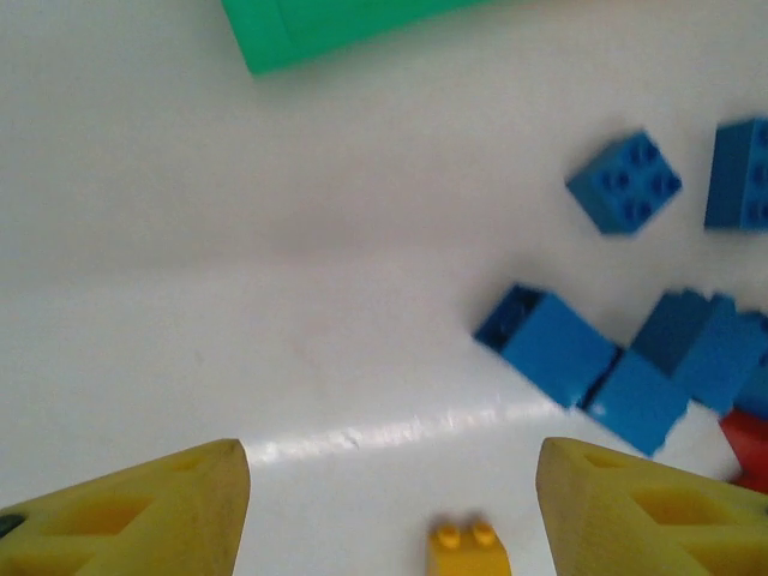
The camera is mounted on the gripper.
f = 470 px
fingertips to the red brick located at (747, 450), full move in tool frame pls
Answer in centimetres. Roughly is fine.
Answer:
right: 17, then down: 10, then forward: 10
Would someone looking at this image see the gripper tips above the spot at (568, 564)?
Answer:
yes
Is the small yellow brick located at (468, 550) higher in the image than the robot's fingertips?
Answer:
no
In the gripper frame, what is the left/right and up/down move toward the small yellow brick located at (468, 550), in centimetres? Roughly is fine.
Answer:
right: 3, then down: 12
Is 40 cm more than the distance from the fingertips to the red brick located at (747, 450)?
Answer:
yes
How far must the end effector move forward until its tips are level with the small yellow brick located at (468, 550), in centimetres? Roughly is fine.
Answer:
6
